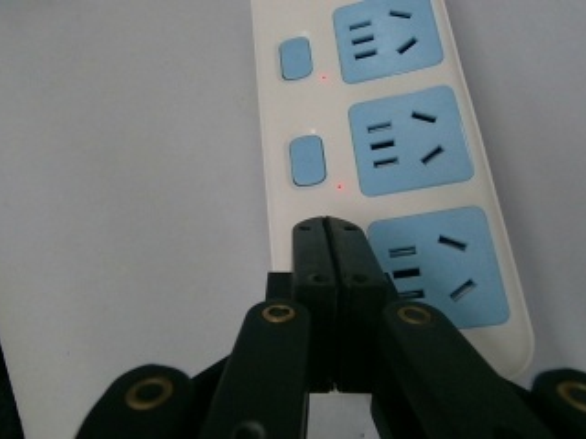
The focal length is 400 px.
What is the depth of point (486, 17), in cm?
16.0
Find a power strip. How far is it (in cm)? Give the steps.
Pixel: (374, 152)
Endpoints: (269, 197), (491, 179)
Size in the image = √((491 − 269)² + (197 − 179)²) = 223 px
Actual size ≈ 6.8 cm
Distance = focal length × actual size ÷ size in the image = 400 × 6.8 ÷ 223 = 12.2 cm
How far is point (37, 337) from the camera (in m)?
0.175
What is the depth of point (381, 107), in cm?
12.9
